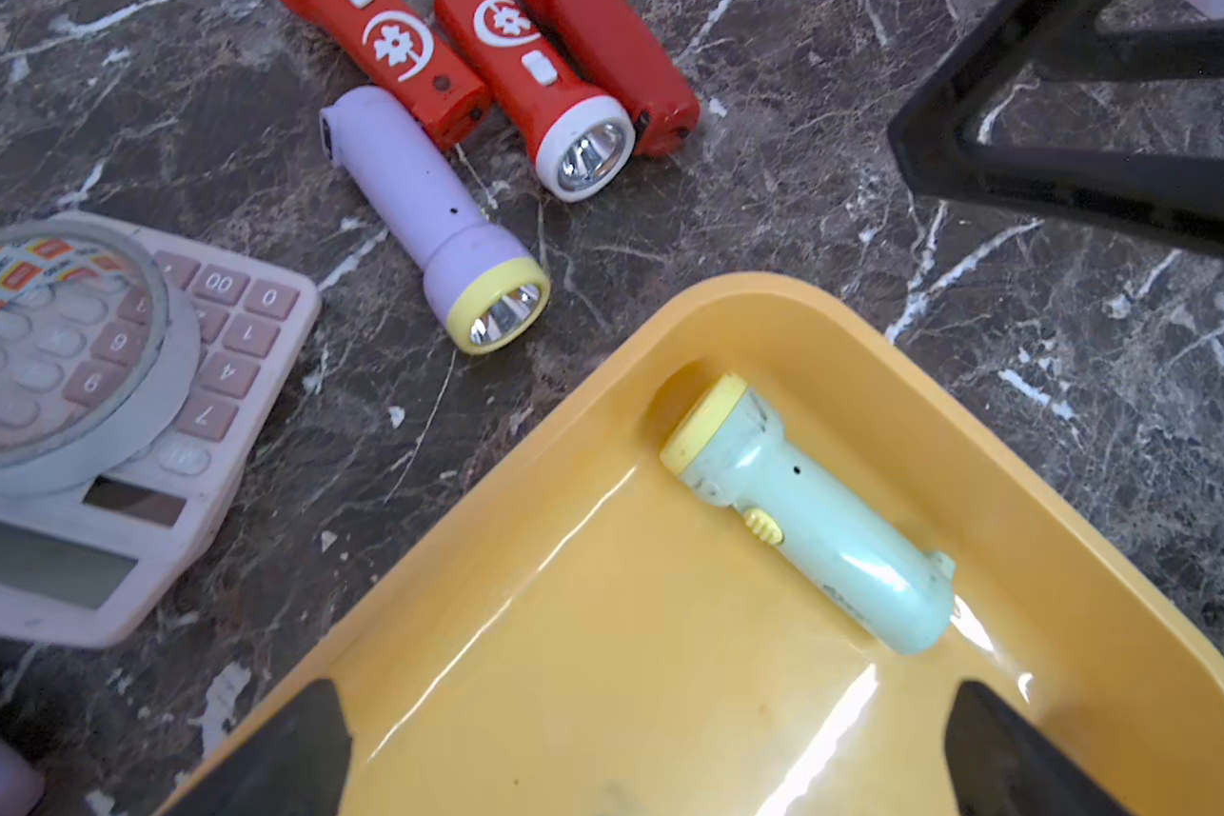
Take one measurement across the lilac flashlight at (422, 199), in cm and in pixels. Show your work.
Real size ~ 12.1 cm
Opposite edges: (347, 94), (519, 334)
Size in the image = sqrt((519 - 347)**2 + (334 - 94)**2) = 295 px
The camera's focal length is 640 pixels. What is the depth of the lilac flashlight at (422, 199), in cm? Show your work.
Distance = focal length * real size / size in the image = 640 * 12.1 / 295 = 26.3 cm
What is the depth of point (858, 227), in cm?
32.6
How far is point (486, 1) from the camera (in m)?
0.305
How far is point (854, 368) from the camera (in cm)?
23.5
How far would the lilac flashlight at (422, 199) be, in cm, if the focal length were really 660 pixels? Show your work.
Distance = focal length * real size / size in the image = 660 * 12.1 / 295 = 27.1 cm
